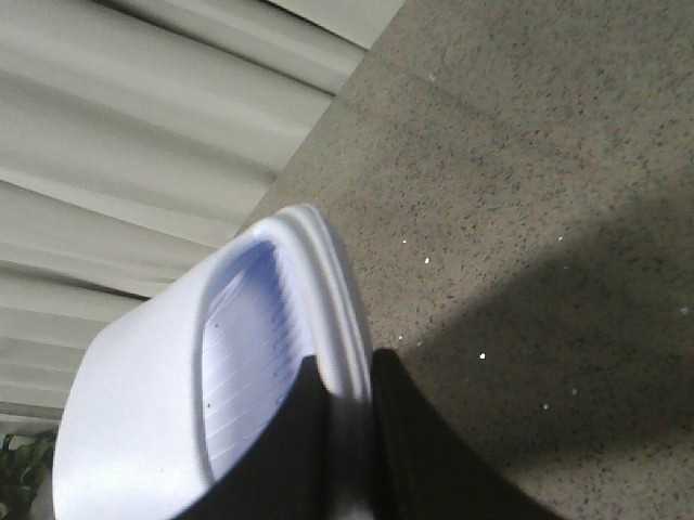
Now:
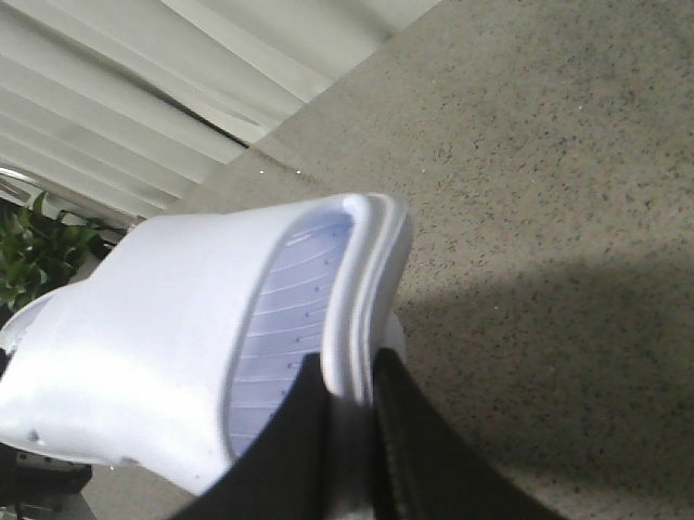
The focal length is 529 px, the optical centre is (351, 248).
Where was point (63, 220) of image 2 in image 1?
[10, 445]
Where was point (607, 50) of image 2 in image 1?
[418, 141]
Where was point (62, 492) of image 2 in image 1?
out of view
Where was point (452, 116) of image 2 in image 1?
[336, 219]
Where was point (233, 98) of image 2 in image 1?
[156, 265]
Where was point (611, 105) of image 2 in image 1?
[431, 176]
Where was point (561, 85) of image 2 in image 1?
[398, 173]
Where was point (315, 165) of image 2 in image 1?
hidden
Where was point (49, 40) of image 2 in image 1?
out of view
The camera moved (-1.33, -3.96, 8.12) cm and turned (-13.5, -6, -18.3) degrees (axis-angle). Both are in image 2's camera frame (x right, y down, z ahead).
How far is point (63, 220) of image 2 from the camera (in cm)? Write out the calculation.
Same point in image 1: (10, 445)
Lens distortion: small
With the camera's turn undone = (10, 445) rotated by (13.5, 6, 18.3) degrees = (72, 211)
Disparity in x = 72 - 63 = 9 px, too small to triangulate
Estimated depth ≈ 173.0 cm
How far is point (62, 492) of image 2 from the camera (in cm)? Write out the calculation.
Same point in image 1: out of view, so can't triangulate
Estimated depth ≈ 34.4 cm
